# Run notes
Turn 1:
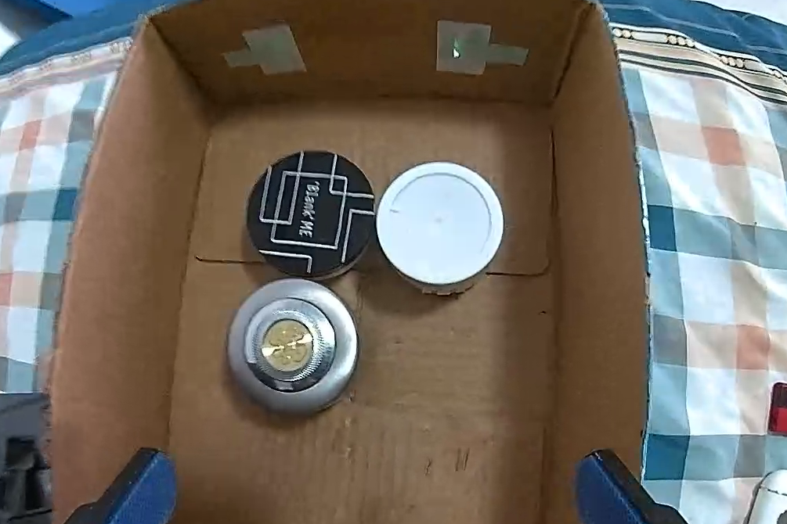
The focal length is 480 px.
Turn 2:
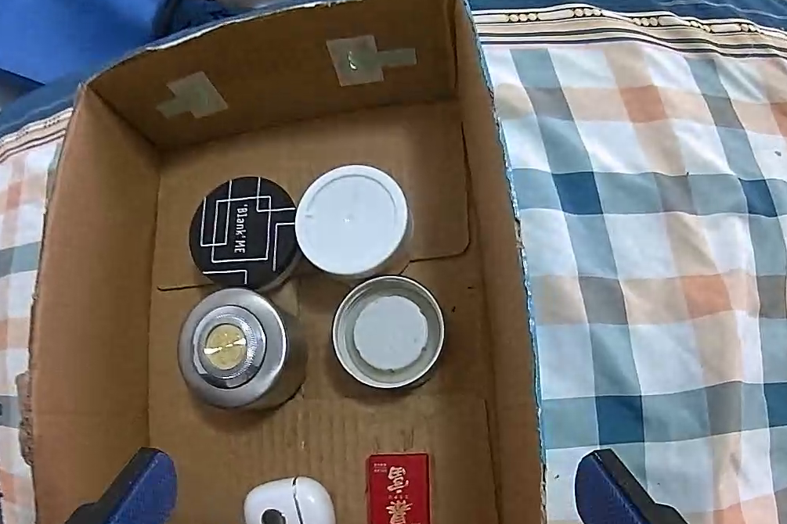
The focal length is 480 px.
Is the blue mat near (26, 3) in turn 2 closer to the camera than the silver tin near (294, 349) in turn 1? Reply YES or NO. NO
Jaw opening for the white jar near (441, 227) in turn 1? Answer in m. 0.069 meters
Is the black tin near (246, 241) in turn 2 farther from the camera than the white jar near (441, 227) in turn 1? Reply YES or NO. YES
